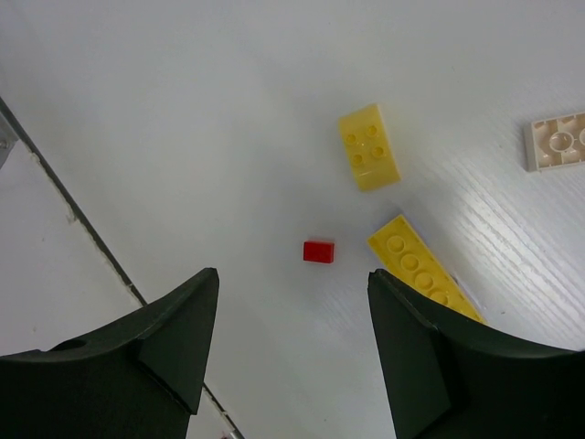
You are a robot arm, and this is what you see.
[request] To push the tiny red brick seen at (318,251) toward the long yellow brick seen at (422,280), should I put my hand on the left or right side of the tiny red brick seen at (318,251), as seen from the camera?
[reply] Left.
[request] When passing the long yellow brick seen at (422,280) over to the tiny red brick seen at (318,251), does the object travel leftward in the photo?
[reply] Yes.
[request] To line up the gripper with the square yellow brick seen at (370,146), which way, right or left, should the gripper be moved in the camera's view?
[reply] Right.
